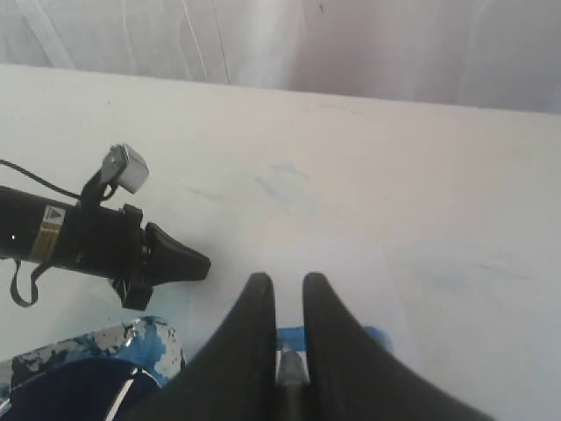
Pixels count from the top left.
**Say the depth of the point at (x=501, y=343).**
39.4 centimeters

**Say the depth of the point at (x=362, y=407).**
6.1 centimeters

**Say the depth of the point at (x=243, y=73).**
81.0 centimeters

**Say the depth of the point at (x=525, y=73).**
64.3 centimeters

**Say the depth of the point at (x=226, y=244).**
50.5 centimeters

